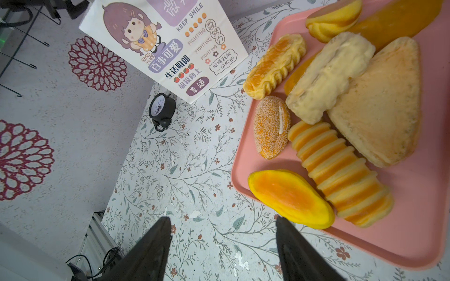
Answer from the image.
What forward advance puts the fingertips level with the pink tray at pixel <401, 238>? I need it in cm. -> 5.0 cm
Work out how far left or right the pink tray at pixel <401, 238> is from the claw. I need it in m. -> Right by 0.210 m
